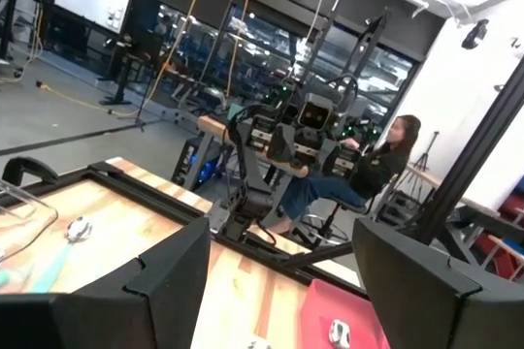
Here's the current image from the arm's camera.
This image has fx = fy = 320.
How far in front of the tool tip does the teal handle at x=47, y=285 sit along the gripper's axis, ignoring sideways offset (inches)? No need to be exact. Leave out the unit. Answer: 10
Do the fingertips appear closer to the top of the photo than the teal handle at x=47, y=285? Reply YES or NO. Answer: YES
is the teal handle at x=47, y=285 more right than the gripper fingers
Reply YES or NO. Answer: NO
